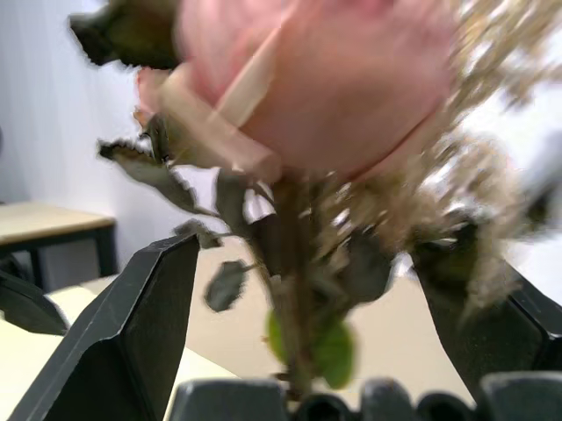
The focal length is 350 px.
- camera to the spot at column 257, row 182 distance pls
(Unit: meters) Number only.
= 0.088
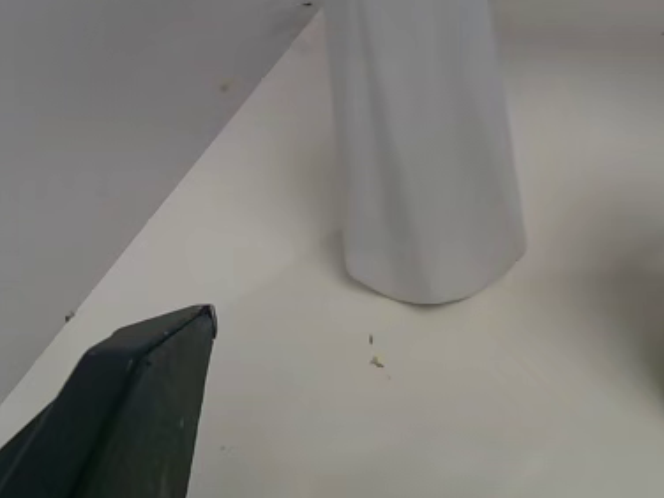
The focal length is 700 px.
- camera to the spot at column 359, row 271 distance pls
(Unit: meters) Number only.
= 0.288
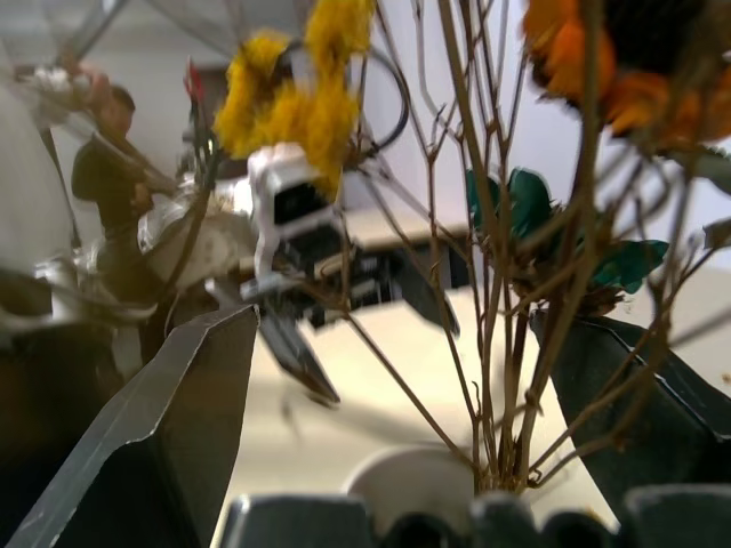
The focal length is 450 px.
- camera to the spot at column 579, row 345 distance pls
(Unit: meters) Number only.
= 0.087
